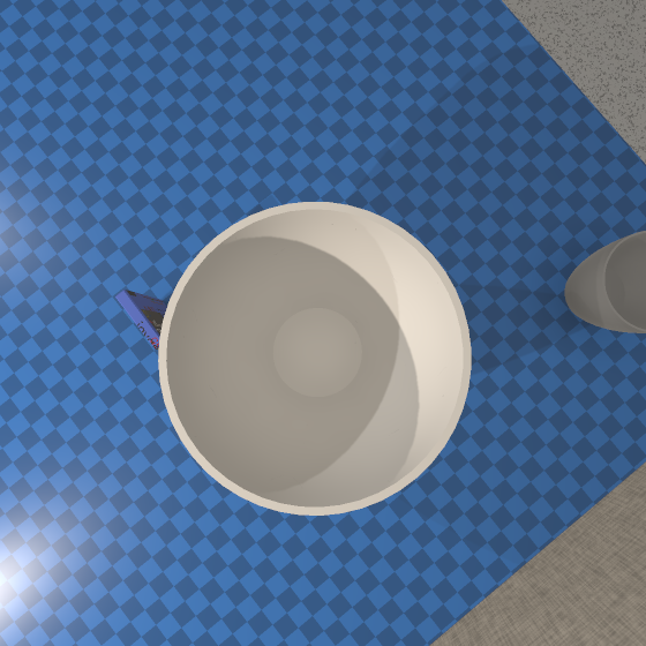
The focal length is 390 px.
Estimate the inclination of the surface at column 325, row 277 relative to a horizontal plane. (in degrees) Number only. 50
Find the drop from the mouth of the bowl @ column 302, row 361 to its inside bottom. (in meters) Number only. 0.093
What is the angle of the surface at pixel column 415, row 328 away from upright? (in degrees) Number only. 27
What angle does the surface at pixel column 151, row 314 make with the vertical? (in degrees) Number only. 0
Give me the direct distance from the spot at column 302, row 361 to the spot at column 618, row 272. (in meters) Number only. 0.264
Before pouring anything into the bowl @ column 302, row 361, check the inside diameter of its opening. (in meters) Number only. 0.167
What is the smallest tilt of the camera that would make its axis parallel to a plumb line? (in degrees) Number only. 3
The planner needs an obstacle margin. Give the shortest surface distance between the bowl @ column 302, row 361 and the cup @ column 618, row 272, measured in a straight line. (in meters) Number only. 0.111
